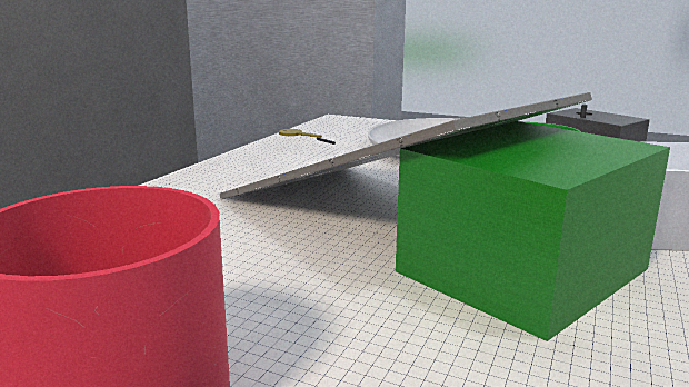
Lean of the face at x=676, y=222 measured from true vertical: 0°
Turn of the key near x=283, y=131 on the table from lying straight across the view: 39°
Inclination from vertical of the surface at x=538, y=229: 0°
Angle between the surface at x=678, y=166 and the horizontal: 2°
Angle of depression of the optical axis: 19°
